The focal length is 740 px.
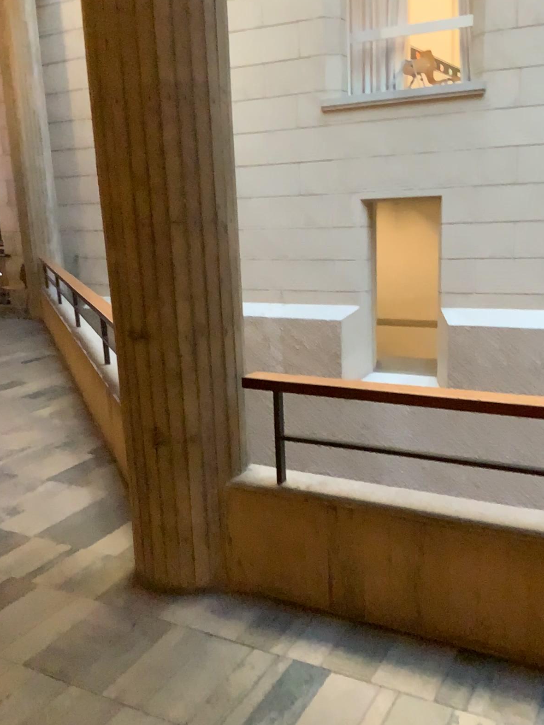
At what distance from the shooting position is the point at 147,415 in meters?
2.98

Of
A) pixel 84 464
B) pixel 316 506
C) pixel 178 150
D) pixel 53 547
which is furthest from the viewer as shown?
pixel 84 464

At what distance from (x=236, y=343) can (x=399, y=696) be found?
4.86ft

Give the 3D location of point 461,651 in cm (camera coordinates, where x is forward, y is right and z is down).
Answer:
(264, 68, 104)

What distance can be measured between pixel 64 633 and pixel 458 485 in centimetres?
160

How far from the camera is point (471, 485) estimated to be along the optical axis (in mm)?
2633

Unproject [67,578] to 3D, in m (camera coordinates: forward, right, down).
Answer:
(3.23, -0.90, 0.95)

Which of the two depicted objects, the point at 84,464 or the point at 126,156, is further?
the point at 84,464

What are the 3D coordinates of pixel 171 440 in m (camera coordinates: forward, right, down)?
(2.95, -0.41, 0.31)

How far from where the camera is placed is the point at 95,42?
2.62 m

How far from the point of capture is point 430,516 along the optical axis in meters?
2.64

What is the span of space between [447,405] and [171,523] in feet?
4.06

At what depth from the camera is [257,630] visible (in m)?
2.81

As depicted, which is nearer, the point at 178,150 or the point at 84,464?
the point at 178,150

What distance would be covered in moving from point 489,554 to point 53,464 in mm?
2911

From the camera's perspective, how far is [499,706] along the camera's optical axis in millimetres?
2341

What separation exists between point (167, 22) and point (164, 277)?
90 centimetres

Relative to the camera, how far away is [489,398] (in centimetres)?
250

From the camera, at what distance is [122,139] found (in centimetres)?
270

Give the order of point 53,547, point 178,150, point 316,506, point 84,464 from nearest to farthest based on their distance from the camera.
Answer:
point 178,150 → point 316,506 → point 53,547 → point 84,464

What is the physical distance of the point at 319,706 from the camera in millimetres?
2371

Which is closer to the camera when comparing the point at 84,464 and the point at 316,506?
the point at 316,506

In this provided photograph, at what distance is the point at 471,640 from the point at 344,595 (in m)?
0.50
